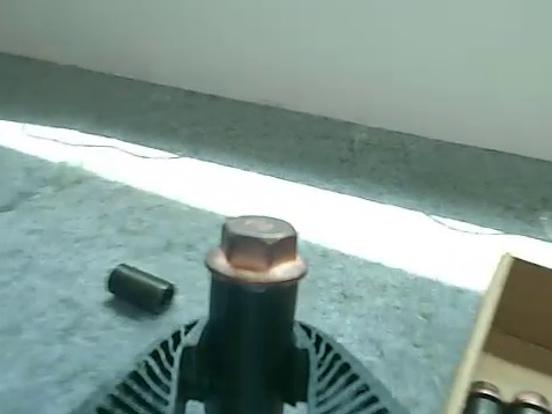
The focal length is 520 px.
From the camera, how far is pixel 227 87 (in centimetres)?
51.5

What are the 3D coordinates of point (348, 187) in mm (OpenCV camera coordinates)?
(54, -14, 389)

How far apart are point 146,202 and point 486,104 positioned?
28.1 cm

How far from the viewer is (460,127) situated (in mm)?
447

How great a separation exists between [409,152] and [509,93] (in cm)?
8.8

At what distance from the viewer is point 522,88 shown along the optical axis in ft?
1.356

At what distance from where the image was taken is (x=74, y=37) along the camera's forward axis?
1.822 ft

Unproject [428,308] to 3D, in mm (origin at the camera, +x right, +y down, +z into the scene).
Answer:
(86, 57, 290)

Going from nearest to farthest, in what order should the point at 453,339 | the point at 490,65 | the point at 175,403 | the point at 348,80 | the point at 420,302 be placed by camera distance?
the point at 175,403
the point at 453,339
the point at 420,302
the point at 490,65
the point at 348,80

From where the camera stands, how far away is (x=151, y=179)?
0.390 metres

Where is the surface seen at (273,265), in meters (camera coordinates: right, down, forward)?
(0.000, 0.012, 0.105)

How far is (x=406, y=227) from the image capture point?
0.351 metres

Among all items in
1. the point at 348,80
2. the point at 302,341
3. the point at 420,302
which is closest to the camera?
the point at 302,341

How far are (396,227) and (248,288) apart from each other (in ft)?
0.860

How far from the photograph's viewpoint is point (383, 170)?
41.2 cm

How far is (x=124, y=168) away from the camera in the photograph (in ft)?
1.316

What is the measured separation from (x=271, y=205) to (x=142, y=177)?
102mm

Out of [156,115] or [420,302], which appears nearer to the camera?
[420,302]

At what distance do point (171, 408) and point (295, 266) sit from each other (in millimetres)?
37

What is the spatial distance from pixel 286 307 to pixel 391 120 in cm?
38.7

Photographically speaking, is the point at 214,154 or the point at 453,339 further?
the point at 214,154

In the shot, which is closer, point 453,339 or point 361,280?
point 453,339

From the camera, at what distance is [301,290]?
29.8 centimetres
